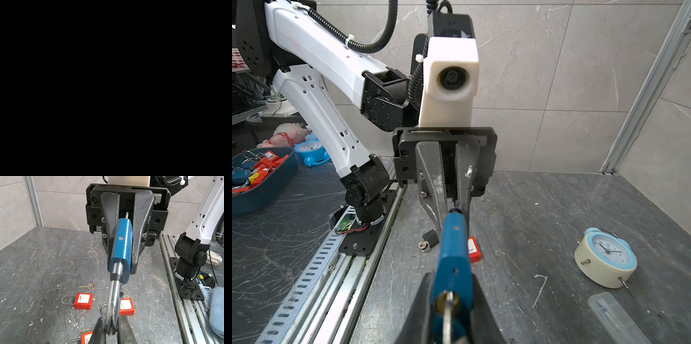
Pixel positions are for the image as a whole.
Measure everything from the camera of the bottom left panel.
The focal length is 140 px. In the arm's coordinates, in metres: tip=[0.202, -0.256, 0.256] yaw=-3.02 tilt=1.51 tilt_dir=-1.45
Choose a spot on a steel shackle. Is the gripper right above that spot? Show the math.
Steel shackle: pixel (114, 297)
Where the gripper would land: (110, 327)
Gap right in the picture ≈ 0.002 m
Gap up in the picture ≈ 0.004 m
Picture right, in the arm's axes = (cos(yaw), sin(yaw)) = (cos(-3.02), sin(-3.02)) = (-0.993, -0.121)
Picture up, in the arm's axes = (-sin(yaw), cos(yaw)) = (0.121, -0.993)
Move = gap right · picture right + gap up · picture up = 0.002 · (-0.993, -0.121) + 0.004 · (0.121, -0.993) = (-0.002, -0.004) m
Goal = tip + move = (0.202, -0.256) + (-0.002, -0.004) = (0.200, -0.260) m
Distance to move = √((-0.002)² + (-0.004)²) = 0.004 m
Lined up (within 0.02 m)? 0.004 < 0.02, so yes
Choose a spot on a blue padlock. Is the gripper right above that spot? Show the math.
Blue padlock: pixel (122, 242)
Where the gripper would land: (110, 327)
Gap right in the picture ≈ 0.009 m
Gap up in the picture ≈ 0.027 m
Picture right, in the arm's axes = (cos(yaw), sin(yaw)) = (cos(-3.02), sin(-3.02)) = (-0.993, -0.121)
Picture up, in the arm's axes = (-sin(yaw), cos(yaw)) = (0.121, -0.993)
Move = gap right · picture right + gap up · picture up = 0.009 · (-0.993, -0.121) + 0.027 · (0.121, -0.993) = (-0.006, -0.028) m
Goal = tip + move = (0.202, -0.256) + (-0.006, -0.028) = (0.196, -0.284) m
Distance to move = √((-0.006)² + (-0.028)²) = 0.029 m
Lined up (within 0.02 m)? 0.029 ≥ 0.02, so no
